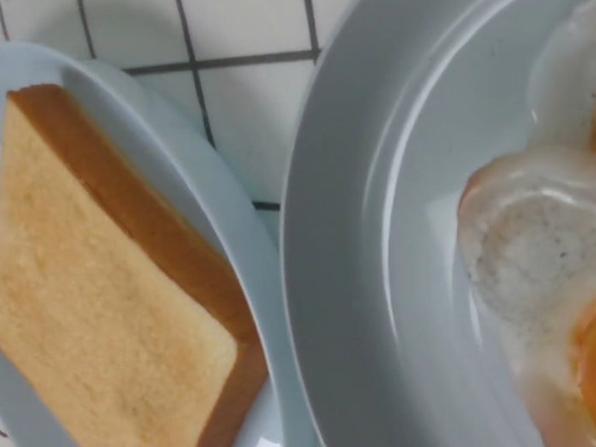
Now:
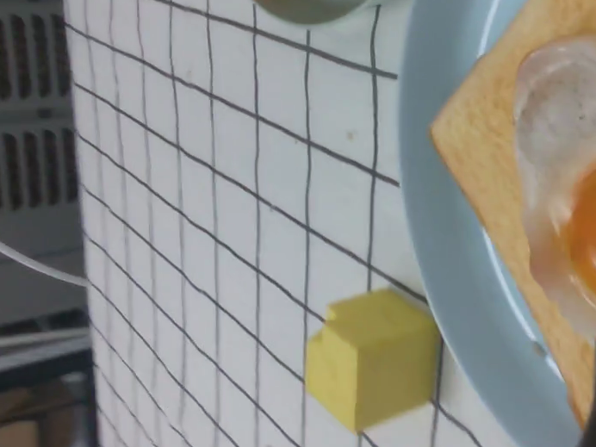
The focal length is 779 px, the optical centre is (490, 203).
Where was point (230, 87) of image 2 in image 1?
out of view
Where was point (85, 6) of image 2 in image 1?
out of view
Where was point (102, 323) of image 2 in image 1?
out of view
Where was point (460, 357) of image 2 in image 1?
out of view
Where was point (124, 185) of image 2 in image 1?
out of view
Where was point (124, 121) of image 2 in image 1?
out of view
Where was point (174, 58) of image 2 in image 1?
out of view
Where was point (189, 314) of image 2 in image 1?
out of view
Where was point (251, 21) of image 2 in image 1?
out of view
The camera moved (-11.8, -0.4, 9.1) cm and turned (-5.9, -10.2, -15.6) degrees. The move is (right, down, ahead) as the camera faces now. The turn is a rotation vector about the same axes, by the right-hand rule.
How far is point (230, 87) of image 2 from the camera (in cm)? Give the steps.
In image 1: out of view, so can't triangulate
Depth ≈ 38.6 cm
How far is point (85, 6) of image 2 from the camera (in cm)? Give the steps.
In image 1: out of view, so can't triangulate
Depth ≈ 53.1 cm
